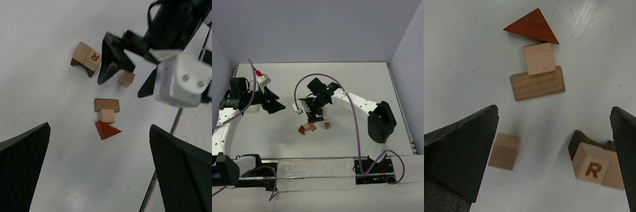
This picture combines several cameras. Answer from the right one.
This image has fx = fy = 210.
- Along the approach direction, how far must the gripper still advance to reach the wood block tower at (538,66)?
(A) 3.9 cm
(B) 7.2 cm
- B
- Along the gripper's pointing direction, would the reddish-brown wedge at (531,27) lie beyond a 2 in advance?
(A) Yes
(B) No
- A
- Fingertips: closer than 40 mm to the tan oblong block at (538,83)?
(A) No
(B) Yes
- A
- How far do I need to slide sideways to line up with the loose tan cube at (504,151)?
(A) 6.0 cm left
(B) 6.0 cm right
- A
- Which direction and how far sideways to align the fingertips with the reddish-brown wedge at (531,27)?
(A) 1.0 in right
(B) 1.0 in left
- B
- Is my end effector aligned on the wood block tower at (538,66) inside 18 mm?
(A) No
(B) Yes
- A
